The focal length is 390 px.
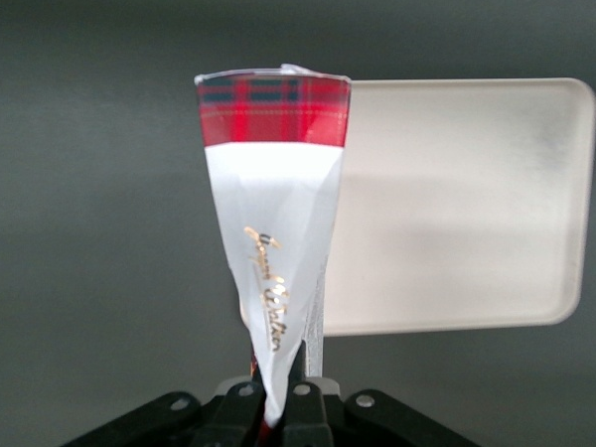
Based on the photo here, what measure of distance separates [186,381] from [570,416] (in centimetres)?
46.6

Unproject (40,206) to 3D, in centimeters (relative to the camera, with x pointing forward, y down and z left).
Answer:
(40.7, -1.8, 26.9)

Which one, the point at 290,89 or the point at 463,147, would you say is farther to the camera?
the point at 463,147

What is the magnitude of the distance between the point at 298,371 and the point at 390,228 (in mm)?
306

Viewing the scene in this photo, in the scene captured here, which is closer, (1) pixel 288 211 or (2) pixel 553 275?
(1) pixel 288 211

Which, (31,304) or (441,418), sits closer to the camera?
(31,304)

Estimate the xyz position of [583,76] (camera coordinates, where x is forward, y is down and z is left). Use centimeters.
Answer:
(39.7, -15.3, -29.9)

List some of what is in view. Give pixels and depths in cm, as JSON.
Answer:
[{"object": "red cookie box", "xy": [273, 219], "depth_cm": 11.8}, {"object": "pale cream tray", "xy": [465, 210], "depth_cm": 41.5}]

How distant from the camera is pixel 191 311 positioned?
1.401 ft

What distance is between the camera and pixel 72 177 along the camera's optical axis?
0.404m

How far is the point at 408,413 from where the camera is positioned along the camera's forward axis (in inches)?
4.00

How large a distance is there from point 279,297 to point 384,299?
13.14 inches

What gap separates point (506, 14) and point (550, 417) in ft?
1.526

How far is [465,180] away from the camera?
1.345 ft

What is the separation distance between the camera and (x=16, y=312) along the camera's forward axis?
424mm

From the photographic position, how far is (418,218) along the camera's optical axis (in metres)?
0.415

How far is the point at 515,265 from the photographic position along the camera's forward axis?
0.425 meters

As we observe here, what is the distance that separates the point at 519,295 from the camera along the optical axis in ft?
1.413
